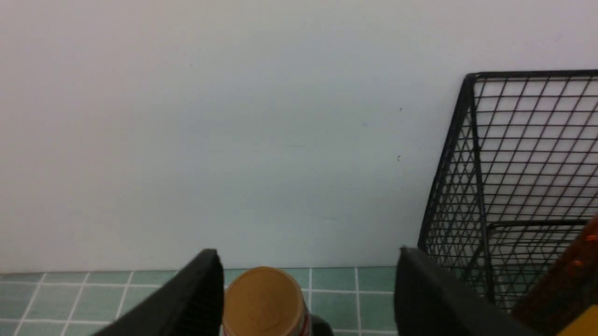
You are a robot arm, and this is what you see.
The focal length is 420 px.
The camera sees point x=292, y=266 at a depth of 46.0 cm.
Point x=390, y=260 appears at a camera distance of 44.7 cm.
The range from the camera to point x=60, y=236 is 41.7 cm.
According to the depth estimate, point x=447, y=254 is 33.9 cm from the camera.
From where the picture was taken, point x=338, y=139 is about 31.6 cm away.
